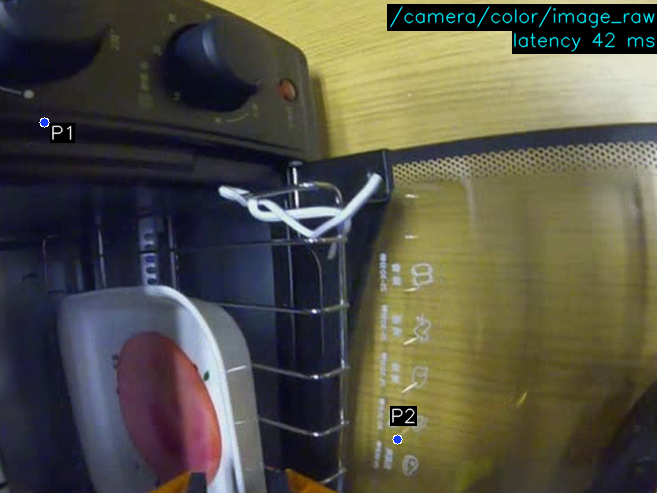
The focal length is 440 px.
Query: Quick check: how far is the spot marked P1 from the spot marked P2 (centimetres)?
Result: That's roughly 20.6 cm.
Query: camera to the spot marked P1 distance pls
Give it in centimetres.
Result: It's 8.9 cm away.
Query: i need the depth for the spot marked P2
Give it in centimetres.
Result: It's roughly 19.5 cm from the lens.
